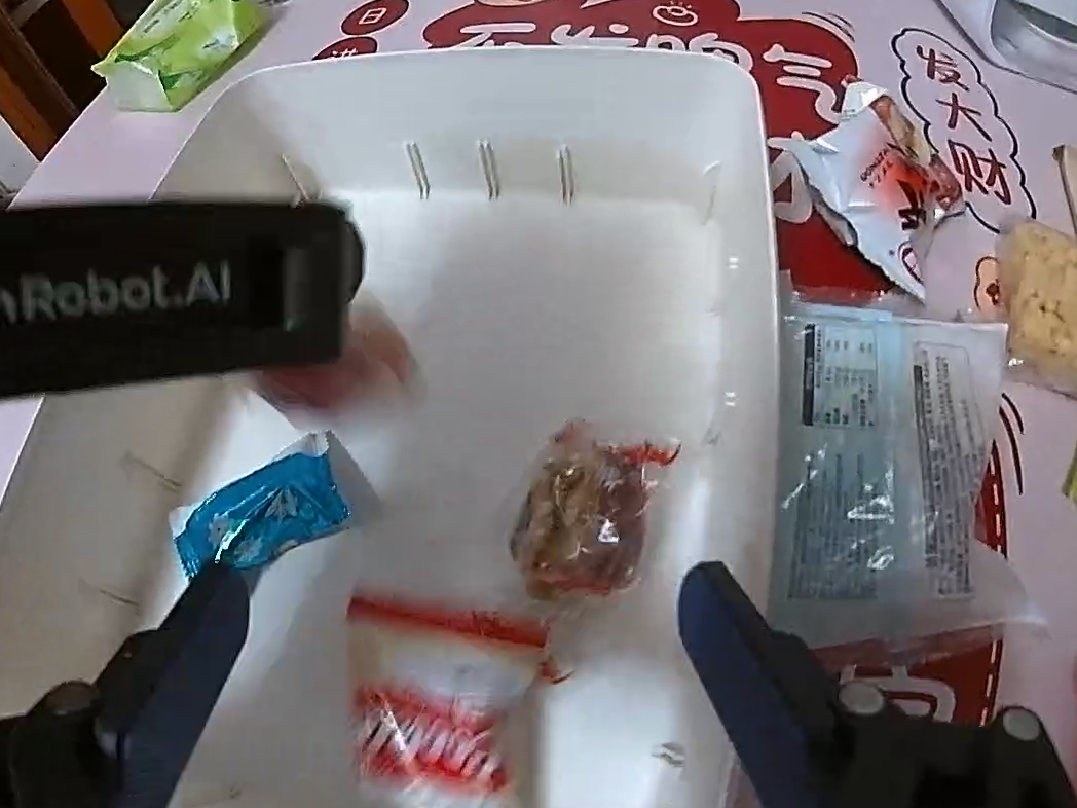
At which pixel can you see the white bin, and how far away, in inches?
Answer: [754, 174], 7.5 inches
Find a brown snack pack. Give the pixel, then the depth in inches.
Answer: [585, 508], 7.9 inches
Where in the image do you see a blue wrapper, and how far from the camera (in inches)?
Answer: [261, 513], 9.1 inches
